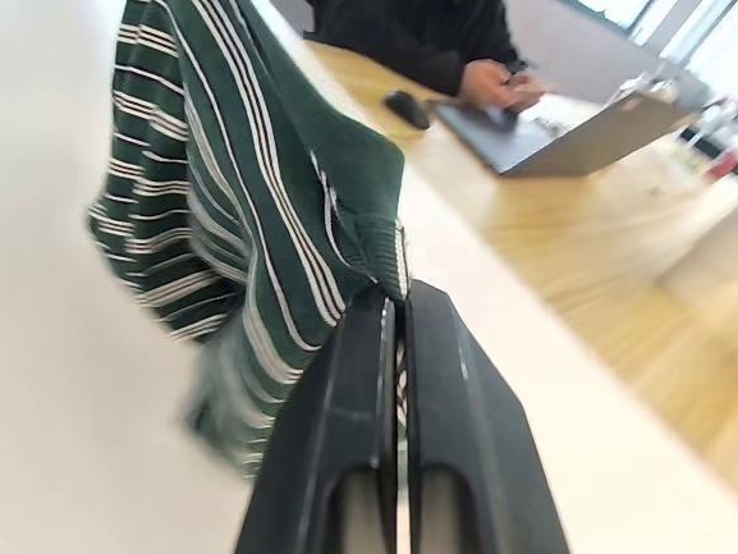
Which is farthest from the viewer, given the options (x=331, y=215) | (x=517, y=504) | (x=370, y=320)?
(x=331, y=215)

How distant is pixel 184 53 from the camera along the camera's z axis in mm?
132

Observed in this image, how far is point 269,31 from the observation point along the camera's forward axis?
113 millimetres

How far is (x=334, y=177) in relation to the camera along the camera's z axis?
101 millimetres

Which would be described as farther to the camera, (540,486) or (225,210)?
(225,210)

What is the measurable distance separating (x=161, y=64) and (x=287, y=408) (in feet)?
0.469

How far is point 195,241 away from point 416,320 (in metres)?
0.160

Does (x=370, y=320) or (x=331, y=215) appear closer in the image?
(x=370, y=320)

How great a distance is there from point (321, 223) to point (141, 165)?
11.3 centimetres

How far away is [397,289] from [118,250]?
0.596 ft

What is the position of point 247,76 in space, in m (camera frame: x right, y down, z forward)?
(-0.036, -0.059, 0.118)

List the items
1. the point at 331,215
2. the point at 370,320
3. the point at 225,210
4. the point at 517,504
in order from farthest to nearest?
the point at 225,210
the point at 331,215
the point at 370,320
the point at 517,504

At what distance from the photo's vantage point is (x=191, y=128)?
0.488ft

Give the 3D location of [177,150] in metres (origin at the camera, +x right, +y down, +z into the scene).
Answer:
(-0.080, -0.053, 0.168)

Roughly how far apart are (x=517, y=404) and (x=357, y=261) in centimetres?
5.6

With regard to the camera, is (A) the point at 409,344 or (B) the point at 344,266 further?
(B) the point at 344,266

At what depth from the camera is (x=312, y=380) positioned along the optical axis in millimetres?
65

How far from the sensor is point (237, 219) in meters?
0.155

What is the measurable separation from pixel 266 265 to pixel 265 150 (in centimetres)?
3.6

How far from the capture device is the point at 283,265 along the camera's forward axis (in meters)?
0.125

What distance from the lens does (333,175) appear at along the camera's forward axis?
101 mm

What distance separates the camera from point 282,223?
4.80 inches

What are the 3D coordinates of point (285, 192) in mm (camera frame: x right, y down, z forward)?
(-24, -25, 117)
